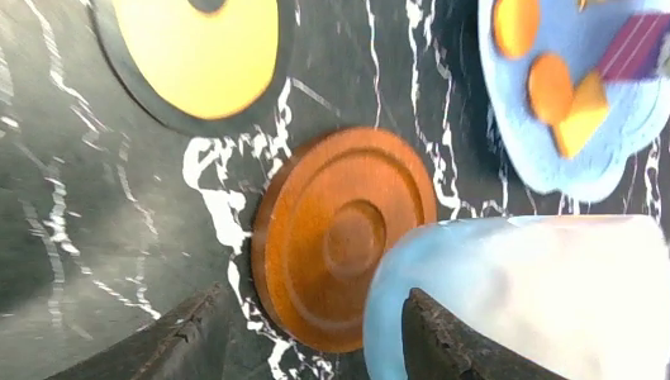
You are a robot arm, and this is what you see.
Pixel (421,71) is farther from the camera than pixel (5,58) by 4.7 inches.
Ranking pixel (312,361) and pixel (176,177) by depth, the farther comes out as pixel (312,361).
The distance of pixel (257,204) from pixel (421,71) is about 4.6 inches.
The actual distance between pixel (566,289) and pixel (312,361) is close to 5.7 inches.
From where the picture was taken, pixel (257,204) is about 9.4 inches away.
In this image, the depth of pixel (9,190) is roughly 7.0 inches.
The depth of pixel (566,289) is 6.6 inches.
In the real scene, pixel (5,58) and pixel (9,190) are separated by 1.6 inches, point to point.
